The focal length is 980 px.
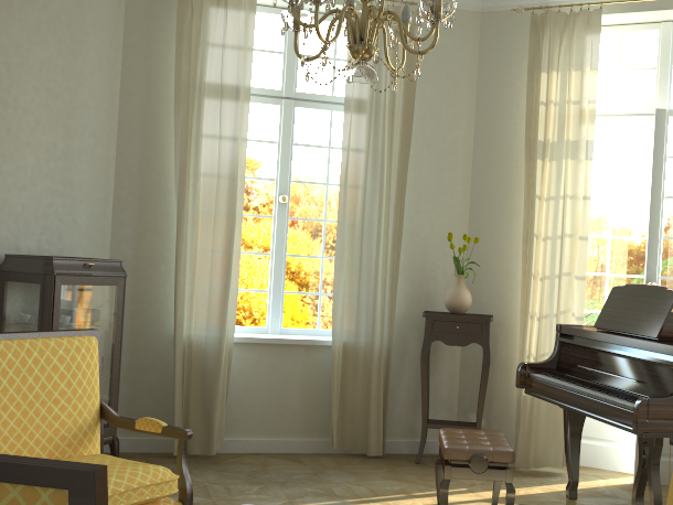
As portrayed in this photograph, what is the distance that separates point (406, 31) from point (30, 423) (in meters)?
2.23

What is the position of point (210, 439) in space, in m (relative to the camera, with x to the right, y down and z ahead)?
(-0.89, 1.32, 6.99)

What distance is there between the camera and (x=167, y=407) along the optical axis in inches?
284

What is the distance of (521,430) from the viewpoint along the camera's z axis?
7.12 m

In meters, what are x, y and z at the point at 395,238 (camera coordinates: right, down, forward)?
(0.45, -0.10, 7.41)

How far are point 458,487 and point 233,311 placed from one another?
2.04 m

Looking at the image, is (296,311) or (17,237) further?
(296,311)

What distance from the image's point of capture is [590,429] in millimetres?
7358

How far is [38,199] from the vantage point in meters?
6.57

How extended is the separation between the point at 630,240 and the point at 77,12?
428 cm

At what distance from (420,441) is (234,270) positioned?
6.10ft

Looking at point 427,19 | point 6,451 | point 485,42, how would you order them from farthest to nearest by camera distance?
point 485,42 → point 6,451 → point 427,19

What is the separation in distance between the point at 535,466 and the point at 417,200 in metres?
2.21

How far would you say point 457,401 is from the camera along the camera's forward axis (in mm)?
7652

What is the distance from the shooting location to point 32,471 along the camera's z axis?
1.76 m

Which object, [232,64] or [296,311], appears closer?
[232,64]

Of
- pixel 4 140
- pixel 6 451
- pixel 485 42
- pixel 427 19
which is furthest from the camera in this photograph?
pixel 485 42

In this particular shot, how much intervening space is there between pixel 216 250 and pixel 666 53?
3618 mm

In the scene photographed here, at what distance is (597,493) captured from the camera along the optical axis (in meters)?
6.49

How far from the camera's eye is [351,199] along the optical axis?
24.1ft

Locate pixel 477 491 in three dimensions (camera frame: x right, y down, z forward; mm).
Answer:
(929, 1577, 6399)

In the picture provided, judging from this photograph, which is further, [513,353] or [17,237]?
[513,353]

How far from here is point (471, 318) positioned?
23.4ft
